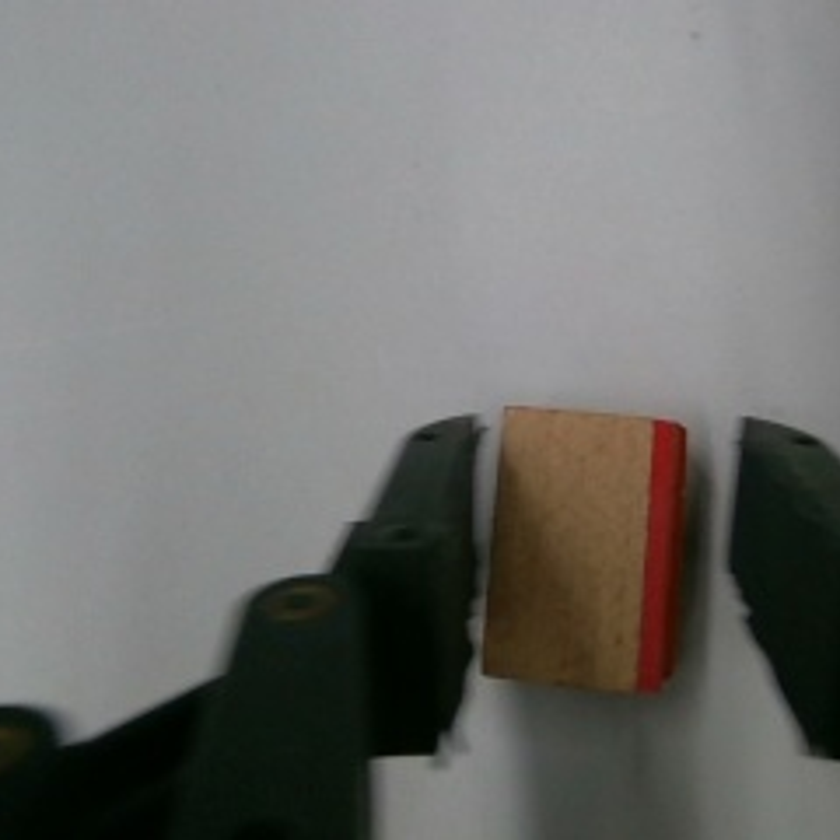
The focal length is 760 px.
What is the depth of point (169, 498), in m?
0.12
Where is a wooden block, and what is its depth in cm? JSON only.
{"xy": [586, 537], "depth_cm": 10.1}
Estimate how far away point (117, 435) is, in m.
0.12
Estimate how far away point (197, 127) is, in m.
0.13
